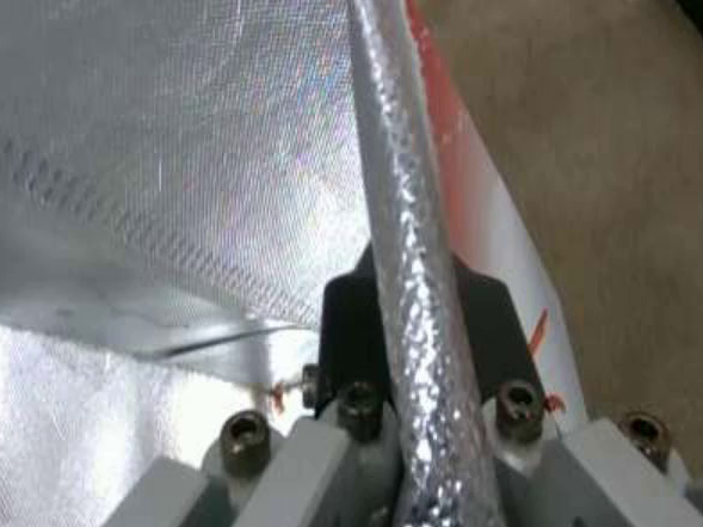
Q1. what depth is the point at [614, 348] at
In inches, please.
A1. Depth: 32.0in.

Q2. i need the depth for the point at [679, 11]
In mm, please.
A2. The point at [679, 11] sits about 1112mm away.

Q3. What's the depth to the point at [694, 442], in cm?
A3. About 74.5cm from the camera.

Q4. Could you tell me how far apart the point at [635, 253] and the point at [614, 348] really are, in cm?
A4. Best guess: 14.1cm.

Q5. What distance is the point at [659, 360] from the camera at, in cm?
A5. 80.2cm from the camera.

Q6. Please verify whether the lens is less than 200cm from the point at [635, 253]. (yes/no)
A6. Yes.

